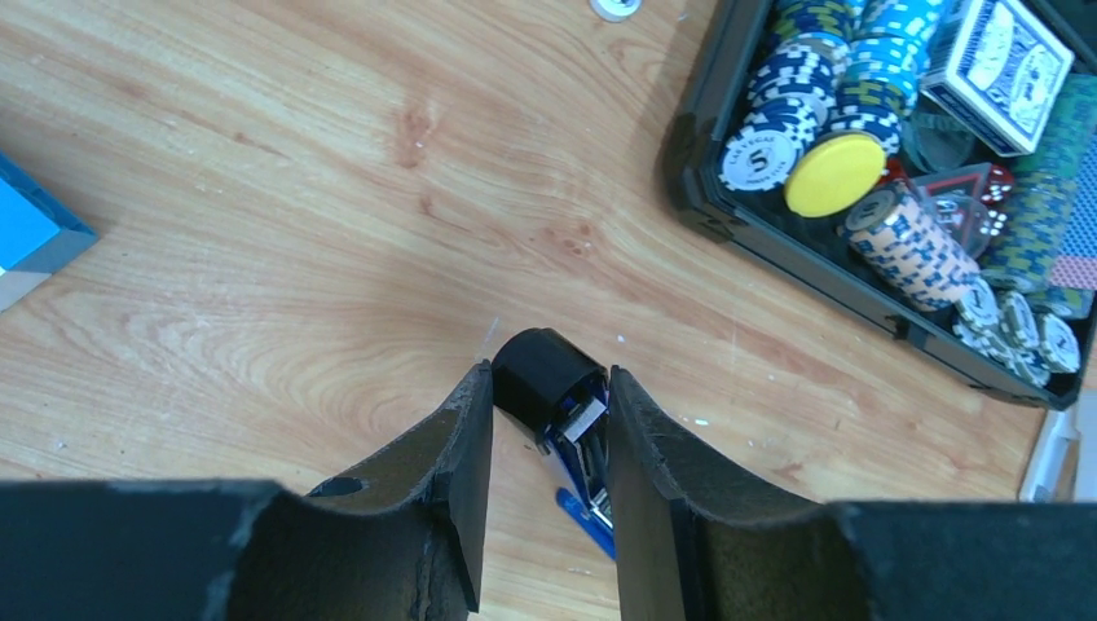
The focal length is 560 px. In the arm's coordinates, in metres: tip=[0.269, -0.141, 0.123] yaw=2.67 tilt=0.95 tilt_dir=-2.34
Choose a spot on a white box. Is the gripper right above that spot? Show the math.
White box: at (999, 58)
Spot straight below the gripper: (553, 381)
Offset right in the image: about 0.295 m
Offset up in the image: about 0.168 m
Image right, in the arm's axes = (cos(yaw), sin(yaw)) = (cos(2.67), sin(2.67)) = (-0.891, 0.454)
Image up, in the arm's axes = (-sin(yaw), cos(yaw)) = (-0.454, -0.891)
Move = offset right * image right + offset up * image up = 0.295 * (-0.891, 0.454) + 0.168 * (-0.454, -0.891) = (-0.339, -0.016) m
New position = tip + move = (0.269, -0.141) + (-0.339, -0.016) = (-0.070, -0.157) m
Length of the move = sqrt((-0.339)^2 + (-0.016)^2) = 0.339 m
Lined up (within 0.02 m)? 0.339 >= 0.02, so no
